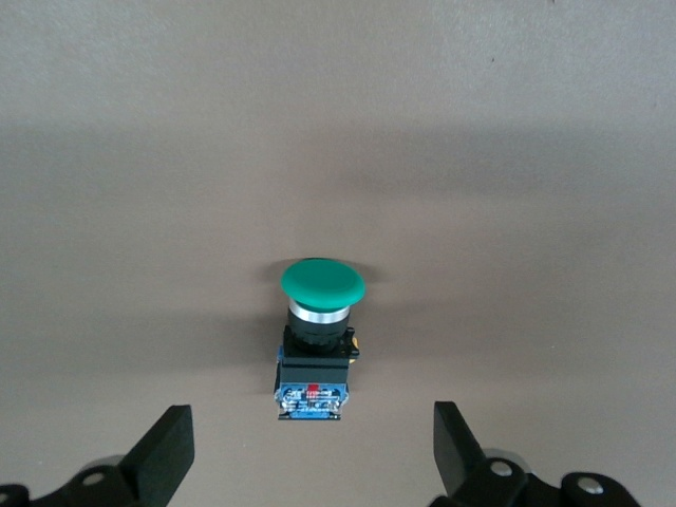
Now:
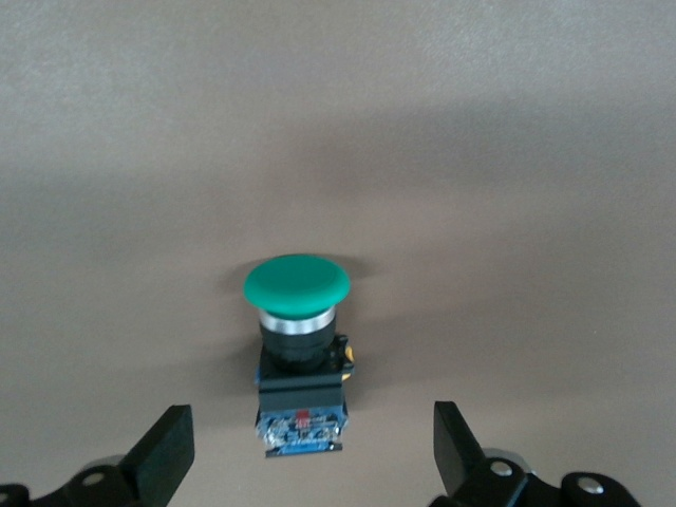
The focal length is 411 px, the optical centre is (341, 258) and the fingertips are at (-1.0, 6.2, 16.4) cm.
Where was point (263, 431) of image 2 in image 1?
[279, 398]
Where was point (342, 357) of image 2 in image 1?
[350, 345]
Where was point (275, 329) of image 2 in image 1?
[301, 316]
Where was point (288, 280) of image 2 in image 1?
[316, 280]
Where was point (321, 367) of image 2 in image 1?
[333, 351]
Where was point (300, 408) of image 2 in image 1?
[312, 382]
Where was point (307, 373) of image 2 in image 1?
[322, 355]
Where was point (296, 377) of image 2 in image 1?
[312, 357]
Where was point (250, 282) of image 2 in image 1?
[286, 278]
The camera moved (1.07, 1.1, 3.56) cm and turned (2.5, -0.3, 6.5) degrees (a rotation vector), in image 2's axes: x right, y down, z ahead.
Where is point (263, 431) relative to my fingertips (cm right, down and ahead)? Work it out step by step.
Same point in image 1: (279, 398)
Lens distortion: small
Corrected for the turn = (279, 398) rotated by (-2.5, 0.3, -6.5) degrees = (298, 424)
Disparity in x = 298 - 263 = 35 px
Pixels from centre = 298 - 341 = -43 px
Depth = (focal length × move right - pixels from centre × move ahead) / disparity = (411 × 1.07 - (-43) × 3.56) / 35 = (439.77 - (-153.08)) / 35 = 592.85 / 35 = 16.9 cm
Right of the camera = (x - centre x) × depth / focal length = (263 - 341) × 16.9 / 411 = -3.2 cm
Down from the camera = (y - centre y) × depth / focal length = (431 - 258) × 16.9 / 411 = 7.1 cm
Offset = (right, down, depth) - fingertips = (-3.2, 7.1, 16.9) - (-1.0, 6.2, 16.4) = (-2.2, 0.9, 0.5) cm
Is that point where the fingertips would close? maybe
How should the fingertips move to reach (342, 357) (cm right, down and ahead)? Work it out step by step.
Same point in image 1: (350, 345)
Lens distortion: small
Corrected for the turn = (350, 345) rotated by (-2.5, 0.3, -6.5) degrees = (363, 362)
Disparity in x = 363 - 342 = 21 px
Pixels from centre = 363 - 341 = 22 px
Depth = (focal length × move right - pixels from centre × move ahead) / disparity = (411 × 1.07 - 22 × 3.56) / 21 = (439.77 - 78.32) / 21 = 361.45 / 21 = 17.2 cm
Right of the camera = (x - centre x) × depth / focal length = (342 - 341) × 17.2 / 411 = 0.0 cm
Down from the camera = (y - centre y) × depth / focal length = (357 - 258) × 17.2 / 411 = 4.1 cm
Offset = (right, down, depth) - fingertips = (0.0, 4.1, 17.2) - (-1.0, 6.2, 16.4) = (1.0, -2.1, 0.8) cm
Is that point where the fingertips would close? no
